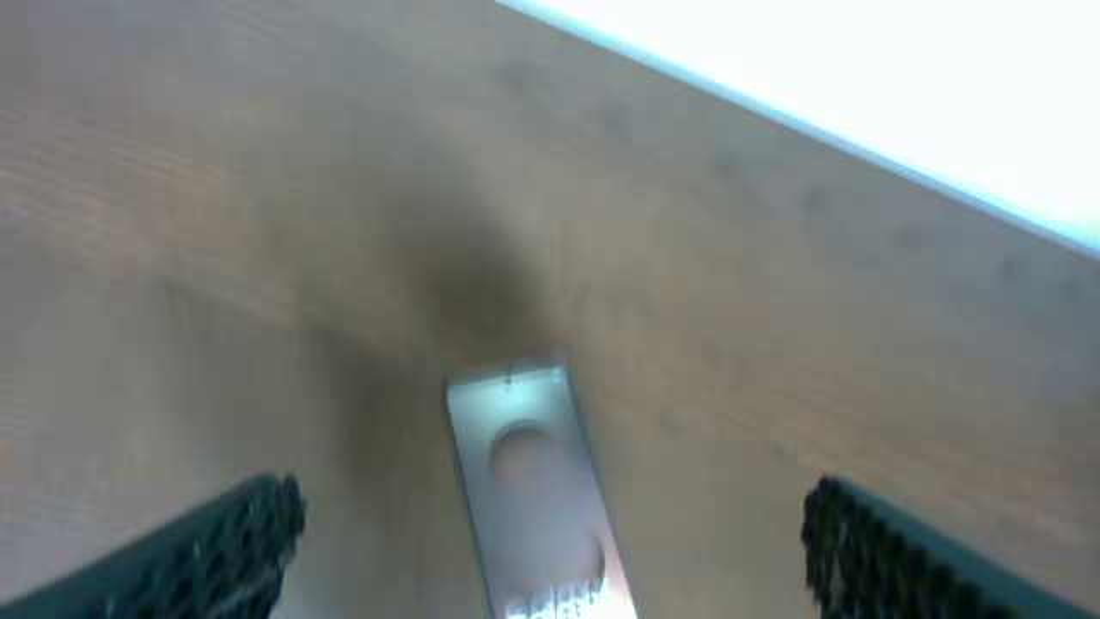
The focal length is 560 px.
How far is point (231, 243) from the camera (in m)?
0.315
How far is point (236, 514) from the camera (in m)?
0.082
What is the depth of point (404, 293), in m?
0.337
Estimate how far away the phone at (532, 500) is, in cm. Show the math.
True span ~ 7.3 cm
Edges: (470, 515), (599, 485)
Apparent span = sqrt((599 - 470)**2 + (515 - 485)**2) = 132 px
Distance from the camera = focal length * true span / apparent span = 560 * 7.3 / 132 = 31.0 cm
